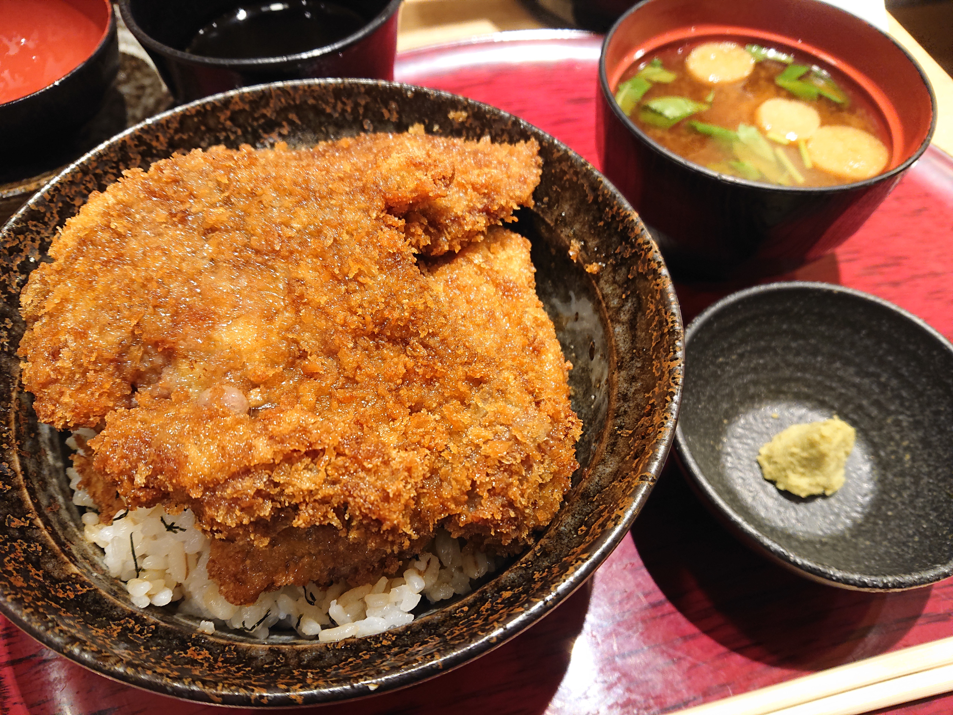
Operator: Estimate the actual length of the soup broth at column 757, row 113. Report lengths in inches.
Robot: 3.5 inches
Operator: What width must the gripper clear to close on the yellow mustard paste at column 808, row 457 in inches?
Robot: 1.1 inches
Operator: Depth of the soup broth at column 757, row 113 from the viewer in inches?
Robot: 9.7 inches
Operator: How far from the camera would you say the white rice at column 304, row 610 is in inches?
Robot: 6.6 inches
